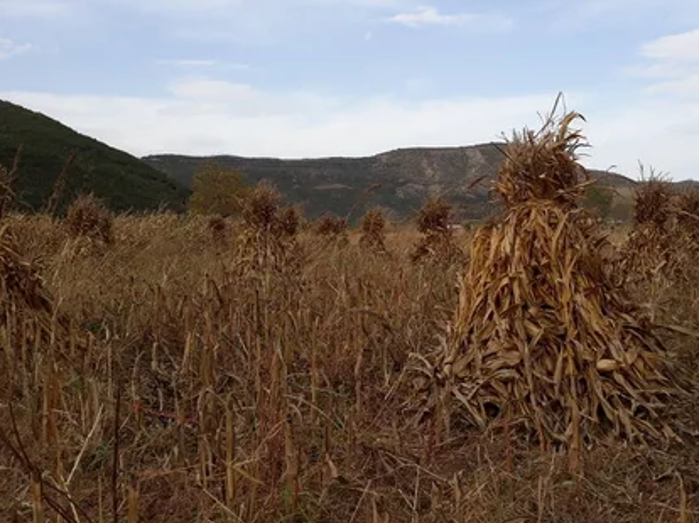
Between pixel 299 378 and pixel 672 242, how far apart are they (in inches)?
193

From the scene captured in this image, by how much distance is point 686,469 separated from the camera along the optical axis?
10.7 feet

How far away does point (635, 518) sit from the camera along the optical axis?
9.26 feet

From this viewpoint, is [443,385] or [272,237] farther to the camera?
[272,237]

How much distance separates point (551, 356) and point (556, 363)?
1.9 inches

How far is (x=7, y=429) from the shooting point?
3.65 meters

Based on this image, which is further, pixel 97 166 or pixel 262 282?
pixel 97 166

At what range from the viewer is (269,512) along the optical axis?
8.94 ft

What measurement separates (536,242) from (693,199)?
5.69 meters

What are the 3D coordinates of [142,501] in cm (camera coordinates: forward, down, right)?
(300, 90, -77)

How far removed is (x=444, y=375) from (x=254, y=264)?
4405mm

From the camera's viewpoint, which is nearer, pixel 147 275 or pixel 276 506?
pixel 276 506

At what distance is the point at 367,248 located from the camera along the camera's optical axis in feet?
41.1

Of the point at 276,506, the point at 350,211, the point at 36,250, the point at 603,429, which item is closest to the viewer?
the point at 276,506

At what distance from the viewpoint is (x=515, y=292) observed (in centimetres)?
377

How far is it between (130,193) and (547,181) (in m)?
45.7

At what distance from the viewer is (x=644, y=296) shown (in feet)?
19.6

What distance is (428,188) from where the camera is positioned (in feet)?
28.7

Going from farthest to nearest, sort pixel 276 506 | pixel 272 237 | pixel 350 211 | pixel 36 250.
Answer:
1. pixel 272 237
2. pixel 36 250
3. pixel 350 211
4. pixel 276 506

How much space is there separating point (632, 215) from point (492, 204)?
4.30 metres

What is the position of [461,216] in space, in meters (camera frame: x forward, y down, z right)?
(8.08, -0.47, 1.18)

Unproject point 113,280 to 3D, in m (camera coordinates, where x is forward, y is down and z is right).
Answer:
(7.29, 0.17, -2.16)

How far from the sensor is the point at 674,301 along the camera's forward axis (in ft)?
20.0
